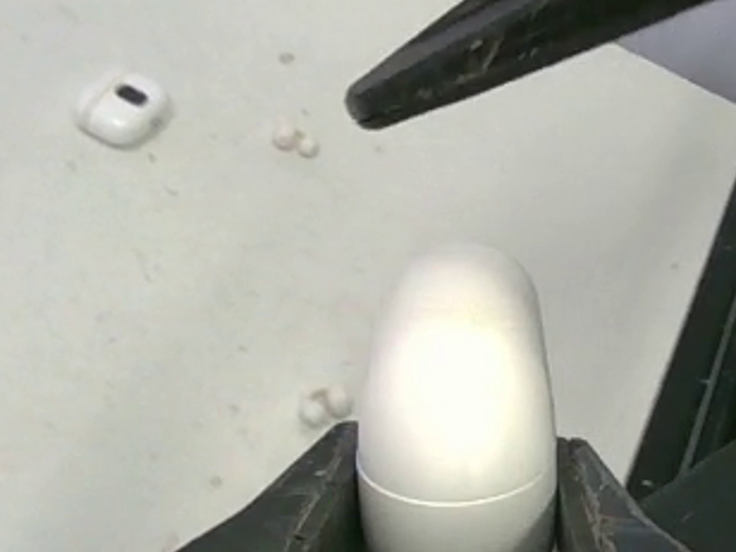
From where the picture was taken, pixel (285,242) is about 62.9 centimeters away.
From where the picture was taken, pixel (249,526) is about 10.5 centimeters away.
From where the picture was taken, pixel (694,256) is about 68.5 centimeters away.
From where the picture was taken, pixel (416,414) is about 11.7 centimeters away.
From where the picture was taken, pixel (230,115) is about 68.7 centimeters away.
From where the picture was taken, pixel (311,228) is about 64.0 centimeters away.
